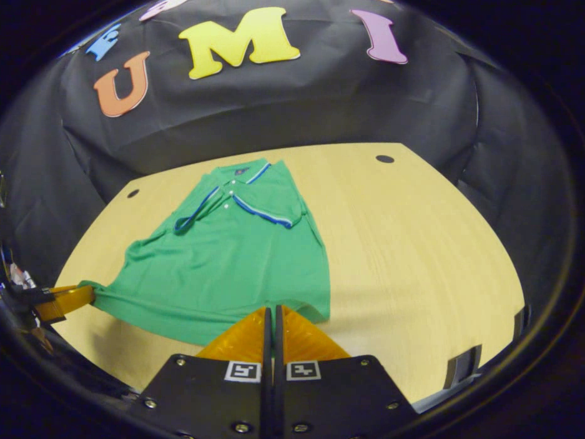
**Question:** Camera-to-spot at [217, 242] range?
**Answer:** approximately 31.2cm

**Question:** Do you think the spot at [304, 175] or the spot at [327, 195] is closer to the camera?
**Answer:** the spot at [327, 195]

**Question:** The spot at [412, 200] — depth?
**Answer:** approximately 34.8cm

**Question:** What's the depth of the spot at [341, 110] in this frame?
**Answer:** approximately 53.9cm

